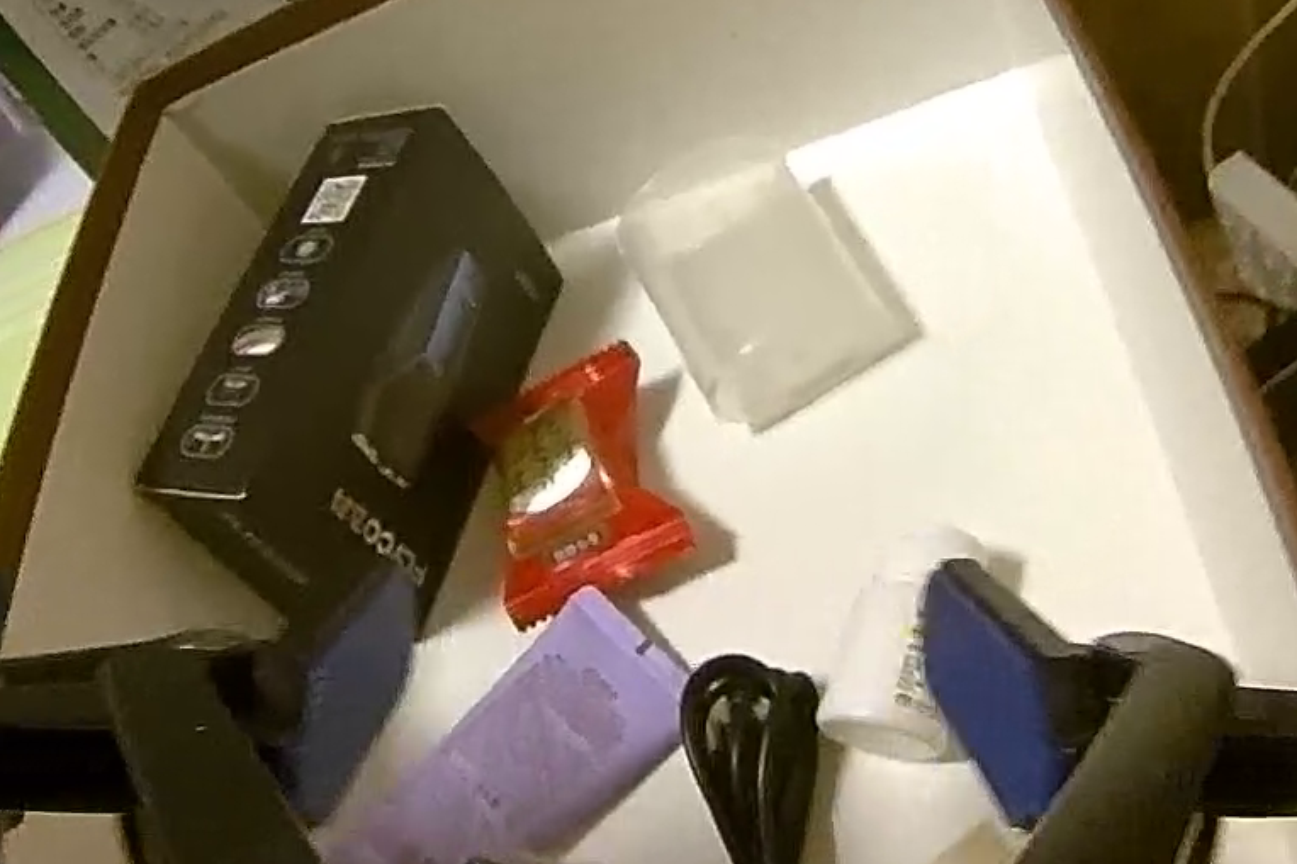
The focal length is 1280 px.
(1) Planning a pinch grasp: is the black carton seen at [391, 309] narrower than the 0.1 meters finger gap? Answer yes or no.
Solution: Yes
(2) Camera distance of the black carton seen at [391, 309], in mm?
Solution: 322 millimeters
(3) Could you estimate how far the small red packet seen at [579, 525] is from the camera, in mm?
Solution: 305 millimeters
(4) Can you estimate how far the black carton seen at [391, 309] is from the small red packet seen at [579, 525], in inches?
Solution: 2.9 inches
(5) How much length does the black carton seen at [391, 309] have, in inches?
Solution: 5.3 inches
